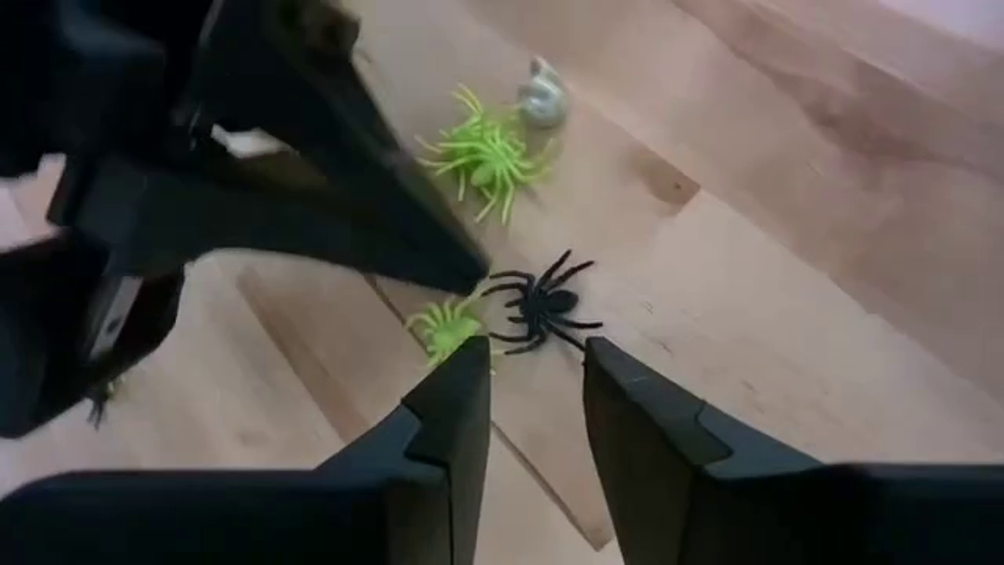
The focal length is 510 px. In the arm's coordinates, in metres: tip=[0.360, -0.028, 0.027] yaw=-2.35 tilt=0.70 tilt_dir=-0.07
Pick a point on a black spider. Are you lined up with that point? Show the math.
Black spider: pixel (540, 302)
Going straight down, the gripper lands at: (592, 362)
Gap right in the picture ≈ -0.015 m
Gap up in the picture ≈ 0.016 m
Picture right, in the arm's axes = (cos(yaw), sin(yaw)) = (cos(-2.35), sin(-2.35)) = (-0.703, -0.711)
Picture up, in the arm's axes = (-sin(yaw), cos(yaw)) = (0.711, -0.703)
Move = gap right × picture right + gap up × picture up = -0.015 × (-0.703, -0.711) + 0.016 × (0.711, -0.703) = (0.022, -0.001) m
Target = tip + move = (0.360, -0.028) + (0.022, -0.001) = (0.382, -0.029) m
Length of the move = √(0.022² + (-0.001)²) = 0.022 m
Lined up (within 0.02 m)? 0.022 ≥ 0.02, so no
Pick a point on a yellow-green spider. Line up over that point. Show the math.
Yellow-green spider: pixel (451, 327)
Going straight down, the gripper lands at: (592, 362)
Gap right in the picture ≈ -0.042 m
Gap up in the picture ≈ 0.010 m
Picture right, in the arm's axes = (cos(yaw), sin(yaw)) = (cos(-2.35), sin(-2.35)) = (-0.703, -0.711)
Picture up, in the arm's axes = (-sin(yaw), cos(yaw)) = (0.711, -0.703)
Move = gap right × picture right + gap up × picture up = -0.042 × (-0.703, -0.711) + 0.010 × (0.711, -0.703) = (0.037, 0.023) m
Target = tip + move = (0.360, -0.028) + (0.037, 0.023) = (0.397, -0.005) m
Length of the move = √(0.037² + 0.023²) = 0.044 m
Lined up to begin with (within 0.02 m)? 0.044 ≥ 0.02, so no
